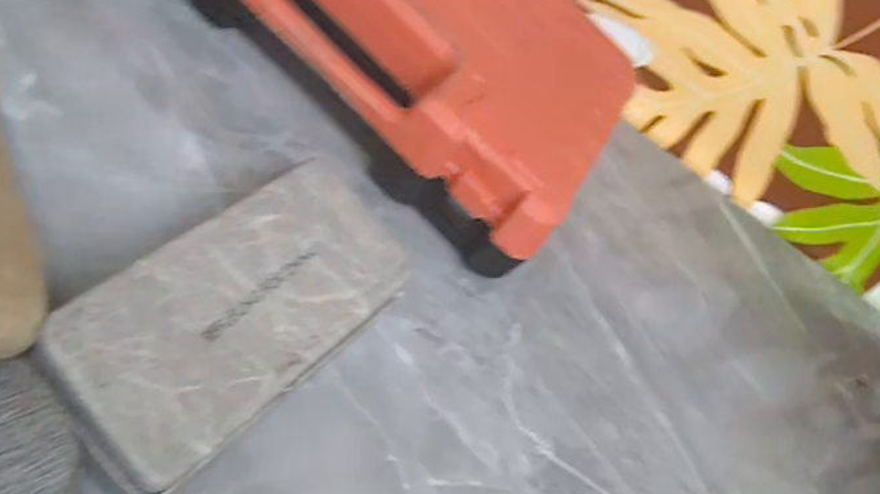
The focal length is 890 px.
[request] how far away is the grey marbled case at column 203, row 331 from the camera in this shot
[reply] 0.315 metres
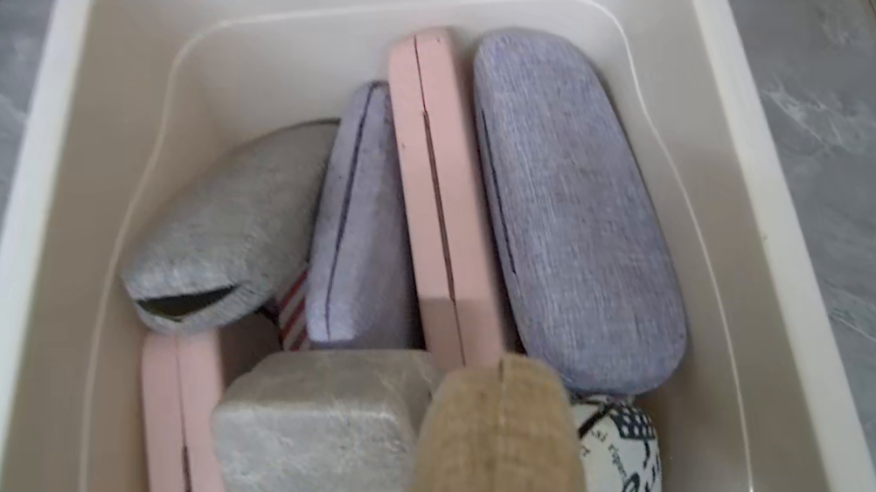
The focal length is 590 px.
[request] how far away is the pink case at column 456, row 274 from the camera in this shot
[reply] 0.220 metres
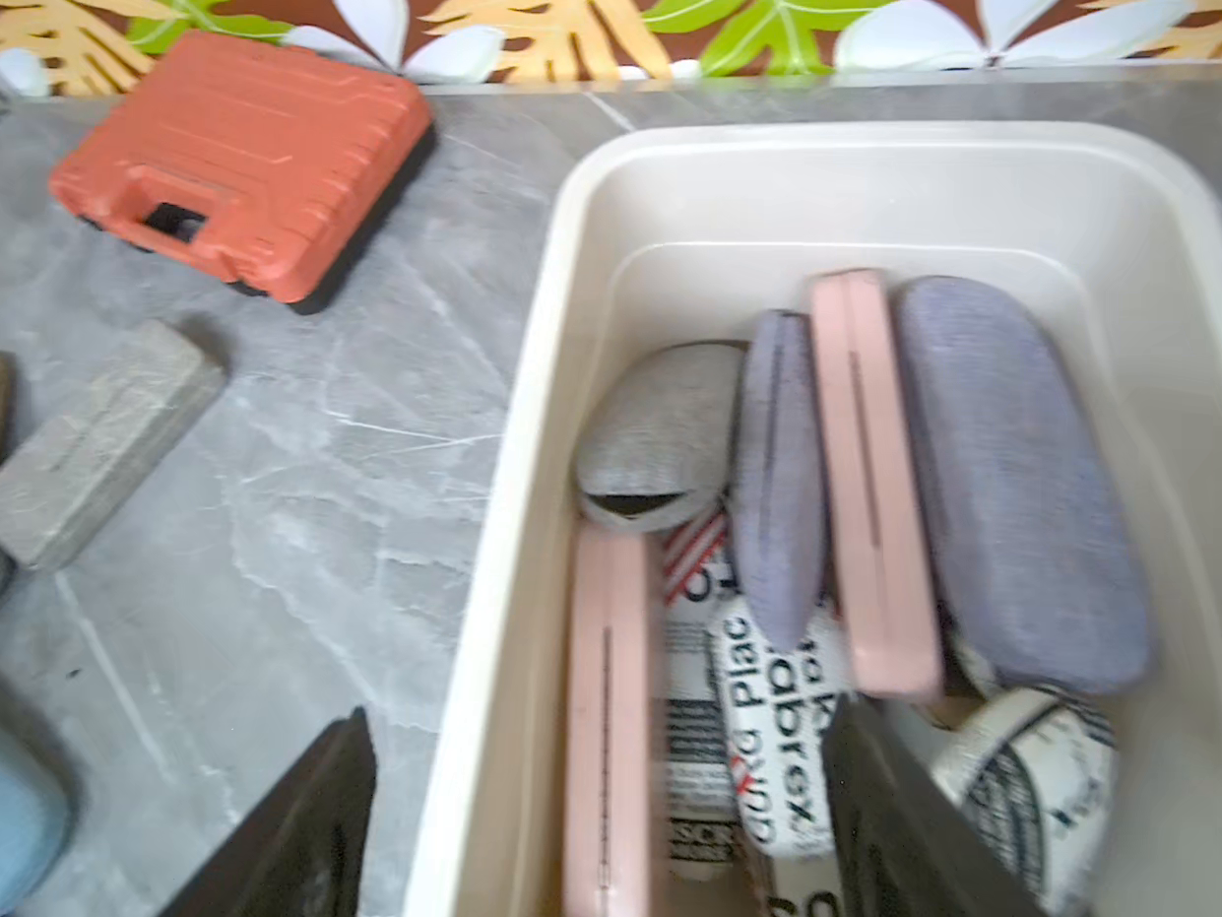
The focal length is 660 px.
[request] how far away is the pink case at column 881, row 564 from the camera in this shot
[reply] 0.239 metres
